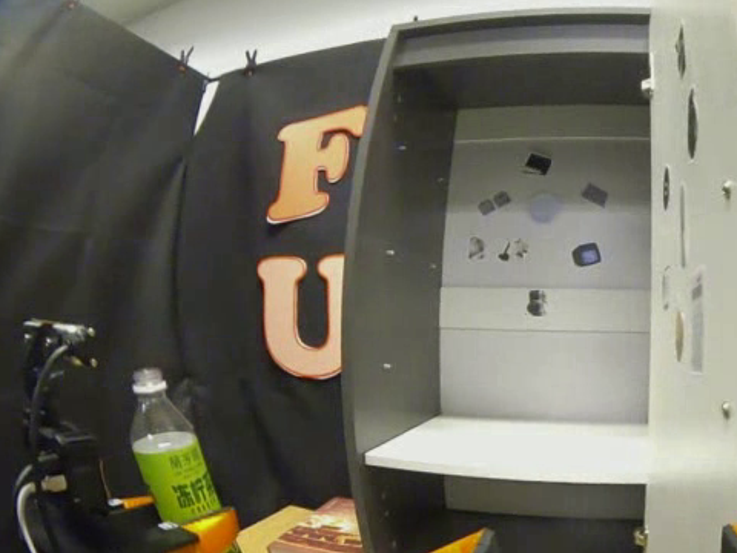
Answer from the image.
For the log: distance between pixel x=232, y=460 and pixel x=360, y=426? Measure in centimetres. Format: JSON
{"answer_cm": 84.4}
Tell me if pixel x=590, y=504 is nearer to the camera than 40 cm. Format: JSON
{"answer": false}
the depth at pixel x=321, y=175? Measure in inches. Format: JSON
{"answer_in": 45.6}
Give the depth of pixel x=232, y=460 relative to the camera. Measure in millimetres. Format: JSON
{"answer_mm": 1231}
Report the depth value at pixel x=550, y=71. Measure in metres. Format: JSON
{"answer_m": 0.621}
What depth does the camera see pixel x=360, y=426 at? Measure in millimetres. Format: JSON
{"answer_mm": 559}
